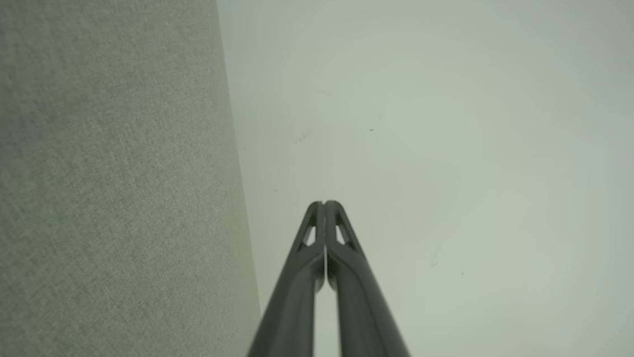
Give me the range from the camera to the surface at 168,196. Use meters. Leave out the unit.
0.186
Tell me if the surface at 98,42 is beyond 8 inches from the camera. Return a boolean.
False
